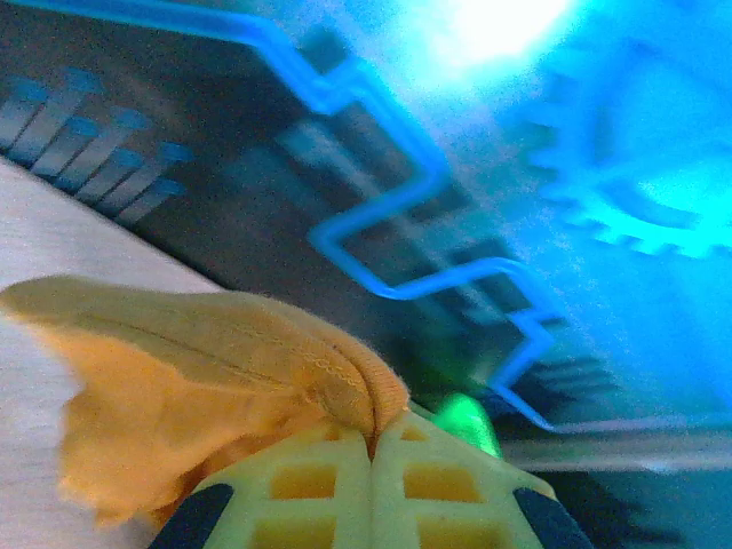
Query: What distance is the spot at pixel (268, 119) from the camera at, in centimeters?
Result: 31.2 cm.
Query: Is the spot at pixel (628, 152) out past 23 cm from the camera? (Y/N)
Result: Y.
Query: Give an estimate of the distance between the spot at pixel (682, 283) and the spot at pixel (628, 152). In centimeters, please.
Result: 18.0 cm.
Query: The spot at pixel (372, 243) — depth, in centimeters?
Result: 41.0 cm.
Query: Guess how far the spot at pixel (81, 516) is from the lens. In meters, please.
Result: 0.338 m.
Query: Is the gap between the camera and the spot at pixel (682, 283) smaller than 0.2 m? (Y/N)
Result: N.
